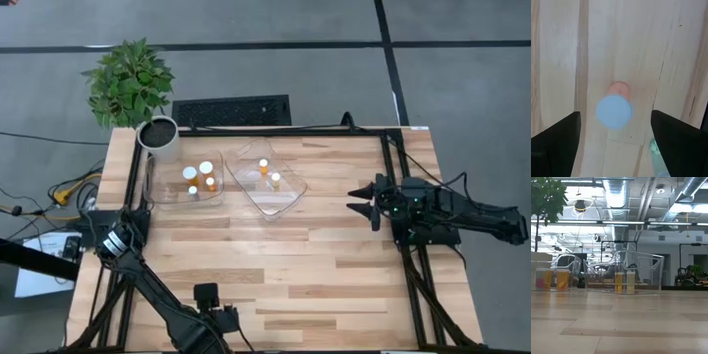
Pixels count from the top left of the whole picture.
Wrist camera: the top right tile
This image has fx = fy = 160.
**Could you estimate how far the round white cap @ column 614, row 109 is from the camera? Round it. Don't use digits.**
Eleven centimetres.

